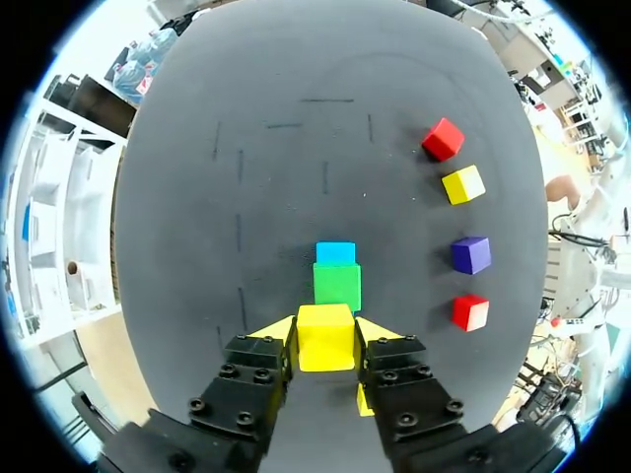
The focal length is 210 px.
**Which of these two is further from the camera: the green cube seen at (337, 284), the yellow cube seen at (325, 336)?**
green cube

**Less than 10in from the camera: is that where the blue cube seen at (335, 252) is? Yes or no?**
yes

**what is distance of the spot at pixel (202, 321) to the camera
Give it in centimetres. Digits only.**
18.7

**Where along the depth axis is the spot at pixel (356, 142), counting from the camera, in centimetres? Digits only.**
18.7

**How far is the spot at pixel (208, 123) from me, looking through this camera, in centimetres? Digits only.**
18.3

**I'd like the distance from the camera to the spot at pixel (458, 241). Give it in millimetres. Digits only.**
186

